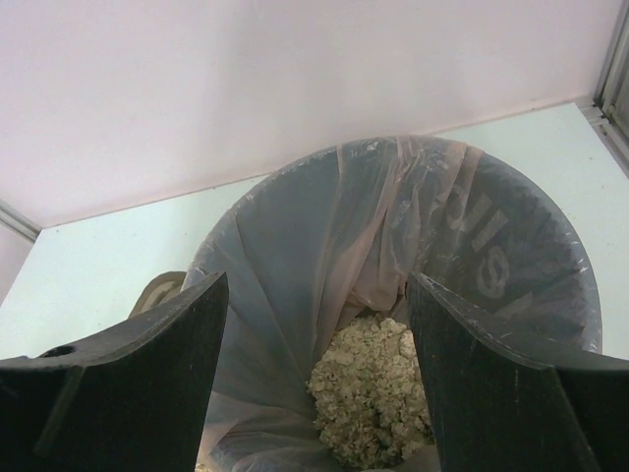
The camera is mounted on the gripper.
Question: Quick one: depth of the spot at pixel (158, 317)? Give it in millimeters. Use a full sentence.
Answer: The z-distance from the camera to the spot at pixel (158, 317) is 98 millimeters.

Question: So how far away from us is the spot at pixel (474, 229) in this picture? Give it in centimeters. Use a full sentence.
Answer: The spot at pixel (474, 229) is at a depth of 28.5 centimeters.

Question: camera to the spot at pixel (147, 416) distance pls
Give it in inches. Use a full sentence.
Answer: The range from the camera to the spot at pixel (147, 416) is 3.2 inches.

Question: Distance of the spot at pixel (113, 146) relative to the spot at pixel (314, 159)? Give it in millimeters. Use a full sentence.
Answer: The vector from the spot at pixel (314, 159) to the spot at pixel (113, 146) has a length of 553 millimeters.

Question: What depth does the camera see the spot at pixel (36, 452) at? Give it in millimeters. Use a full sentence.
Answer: Measured from the camera, the spot at pixel (36, 452) is 54 millimeters away.

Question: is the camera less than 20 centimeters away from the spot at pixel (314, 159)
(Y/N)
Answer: N

